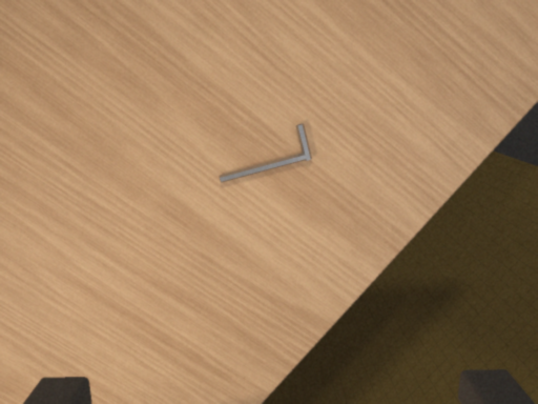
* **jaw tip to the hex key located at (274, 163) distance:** 29.1 cm.
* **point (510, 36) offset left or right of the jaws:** 19.2 cm to the right.
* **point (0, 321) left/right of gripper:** Left.
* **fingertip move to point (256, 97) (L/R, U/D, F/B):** 0.7 cm to the left / 4.9 cm up / 29.5 cm forward.
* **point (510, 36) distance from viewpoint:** 36.4 cm.
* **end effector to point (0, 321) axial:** 29.4 cm.
